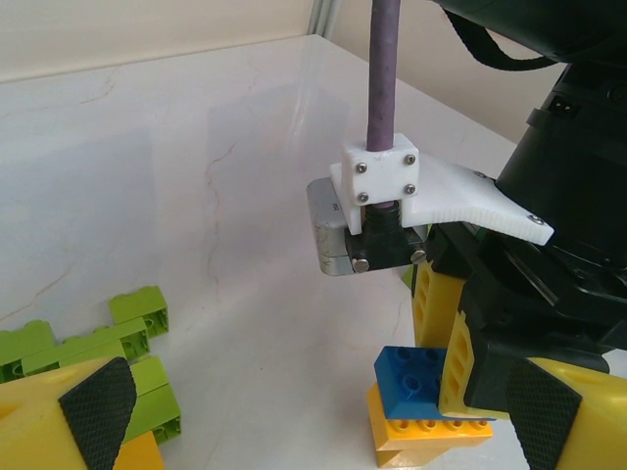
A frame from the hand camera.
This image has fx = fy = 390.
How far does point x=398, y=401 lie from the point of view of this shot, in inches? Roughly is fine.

7 inches

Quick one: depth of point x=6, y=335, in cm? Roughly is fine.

21 centimeters

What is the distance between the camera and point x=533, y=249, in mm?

130 millimeters

